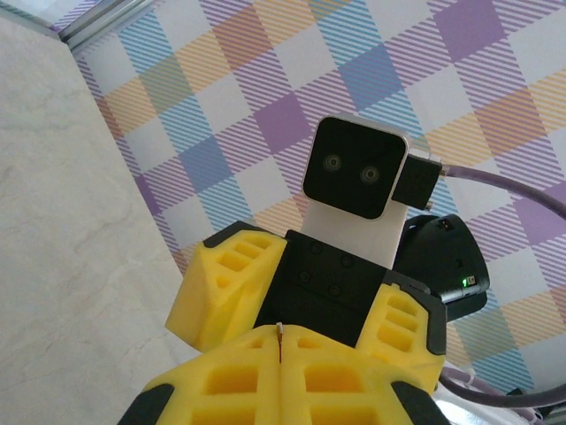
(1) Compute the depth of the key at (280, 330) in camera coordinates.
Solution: about 8.5 cm
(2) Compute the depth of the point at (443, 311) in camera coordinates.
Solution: about 13.6 cm
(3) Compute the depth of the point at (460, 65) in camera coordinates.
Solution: about 59.1 cm
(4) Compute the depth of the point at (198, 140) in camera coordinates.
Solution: about 69.2 cm
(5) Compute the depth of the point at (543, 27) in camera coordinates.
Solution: about 56.2 cm
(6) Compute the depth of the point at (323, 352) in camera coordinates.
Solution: about 7.4 cm
